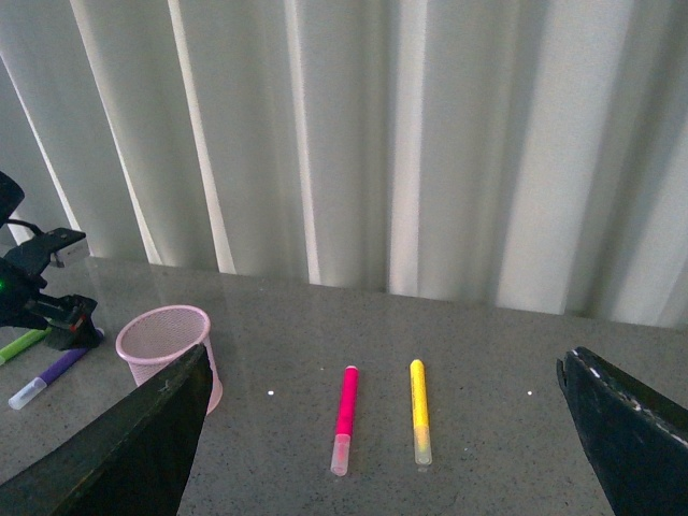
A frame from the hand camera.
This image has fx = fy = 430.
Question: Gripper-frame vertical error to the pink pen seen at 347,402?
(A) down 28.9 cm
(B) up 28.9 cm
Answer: A

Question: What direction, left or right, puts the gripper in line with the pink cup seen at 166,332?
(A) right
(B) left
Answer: B

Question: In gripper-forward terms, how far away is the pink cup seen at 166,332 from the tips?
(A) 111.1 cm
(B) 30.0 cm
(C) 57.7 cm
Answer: B

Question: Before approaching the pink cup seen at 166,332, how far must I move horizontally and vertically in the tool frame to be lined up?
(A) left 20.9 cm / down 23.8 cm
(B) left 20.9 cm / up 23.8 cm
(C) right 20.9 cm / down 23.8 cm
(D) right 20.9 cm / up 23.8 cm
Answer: A

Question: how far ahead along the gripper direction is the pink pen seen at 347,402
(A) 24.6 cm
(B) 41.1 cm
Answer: A

